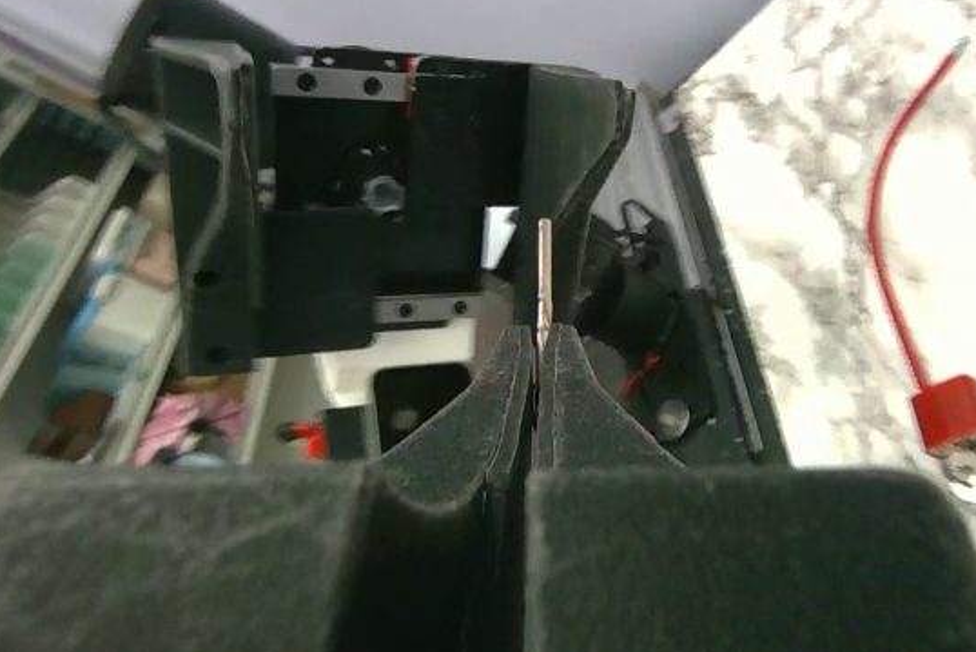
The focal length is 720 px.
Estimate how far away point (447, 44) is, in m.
0.697
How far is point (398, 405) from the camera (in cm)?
26.4
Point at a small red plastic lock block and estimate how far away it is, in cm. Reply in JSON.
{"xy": [955, 409], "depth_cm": 34.4}
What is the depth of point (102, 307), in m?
2.035
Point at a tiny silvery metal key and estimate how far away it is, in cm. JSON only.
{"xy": [966, 469], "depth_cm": 34.5}
